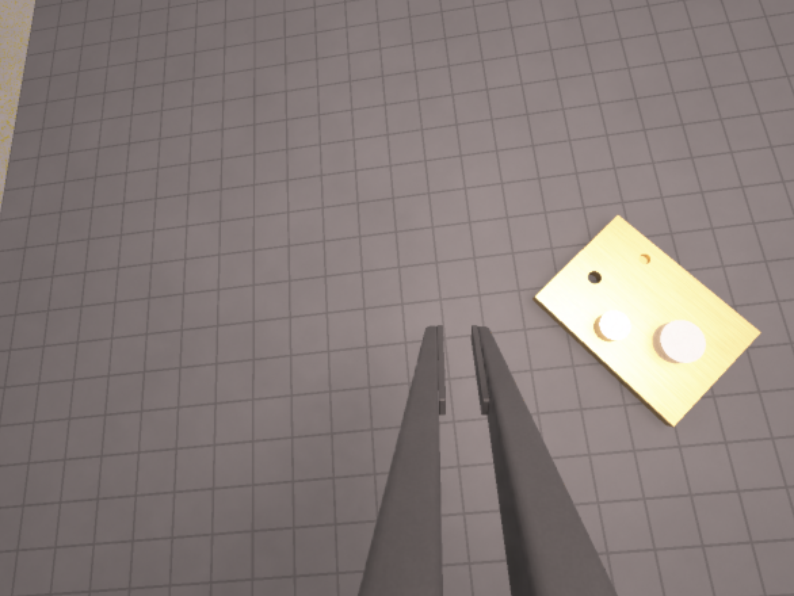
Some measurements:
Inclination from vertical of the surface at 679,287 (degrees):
90
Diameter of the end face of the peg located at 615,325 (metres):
0.02
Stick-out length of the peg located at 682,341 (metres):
0.01
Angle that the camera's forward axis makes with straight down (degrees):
15
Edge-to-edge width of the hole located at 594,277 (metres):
0.01
